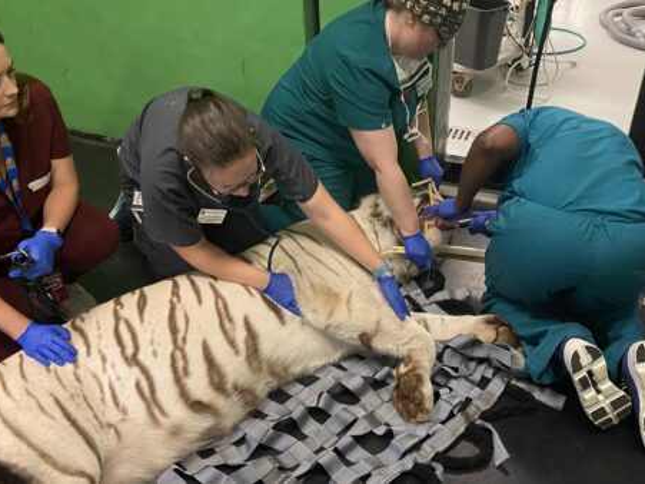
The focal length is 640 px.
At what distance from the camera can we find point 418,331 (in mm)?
2149

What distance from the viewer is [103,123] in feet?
11.8

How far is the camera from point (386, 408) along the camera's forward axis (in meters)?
2.11

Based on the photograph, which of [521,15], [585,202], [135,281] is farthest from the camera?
[521,15]

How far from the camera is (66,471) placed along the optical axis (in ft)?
5.86

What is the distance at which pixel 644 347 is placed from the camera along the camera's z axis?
189cm

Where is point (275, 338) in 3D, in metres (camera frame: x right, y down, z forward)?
(-0.15, 0.30, 2.03)

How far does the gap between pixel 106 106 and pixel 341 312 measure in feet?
6.91

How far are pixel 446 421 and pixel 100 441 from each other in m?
1.05

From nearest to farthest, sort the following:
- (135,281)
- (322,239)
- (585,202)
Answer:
(585,202)
(322,239)
(135,281)

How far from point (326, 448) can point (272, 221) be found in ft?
2.93

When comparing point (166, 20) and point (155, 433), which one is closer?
point (155, 433)

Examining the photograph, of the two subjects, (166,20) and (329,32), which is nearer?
(329,32)

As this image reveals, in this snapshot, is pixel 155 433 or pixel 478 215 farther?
pixel 478 215

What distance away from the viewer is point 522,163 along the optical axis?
207 cm

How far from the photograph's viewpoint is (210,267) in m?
1.98

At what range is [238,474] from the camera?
1957mm

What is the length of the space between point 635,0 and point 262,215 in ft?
12.2

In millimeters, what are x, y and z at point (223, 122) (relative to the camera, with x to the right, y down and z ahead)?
(-242, -294, 1602)

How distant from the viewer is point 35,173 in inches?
89.0

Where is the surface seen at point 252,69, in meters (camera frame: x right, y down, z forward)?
(-0.32, -0.80, 3.01)

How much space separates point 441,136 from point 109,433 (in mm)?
1894

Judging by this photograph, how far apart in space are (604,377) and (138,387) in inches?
53.9
